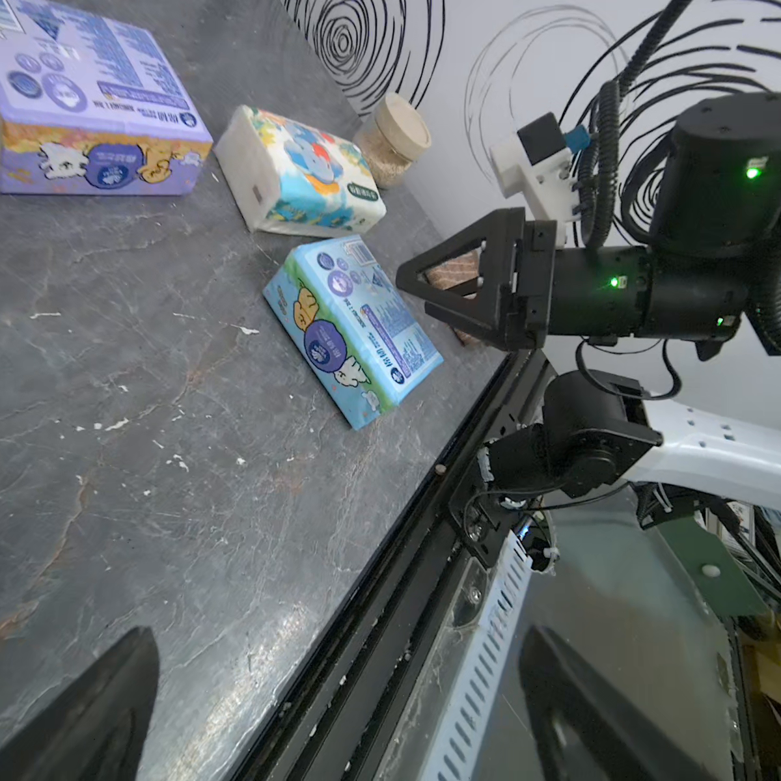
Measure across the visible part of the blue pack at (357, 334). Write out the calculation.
Real size ≈ 13.4 cm
Endpoints: (298, 247), (402, 399)
Apparent size = √((402 - 298)² + (399 - 247)²) = 184 px
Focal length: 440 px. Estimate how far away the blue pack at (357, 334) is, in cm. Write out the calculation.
Distance = focal length × real size / apparent size = 440 × 13.4 / 184 = 32.0 cm
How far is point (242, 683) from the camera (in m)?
0.24
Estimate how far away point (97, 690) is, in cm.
7.3
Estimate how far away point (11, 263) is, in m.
0.26
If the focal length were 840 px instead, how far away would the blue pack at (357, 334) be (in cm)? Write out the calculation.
Distance = focal length × real size / apparent size = 840 × 13.4 / 184 = 61.2 cm
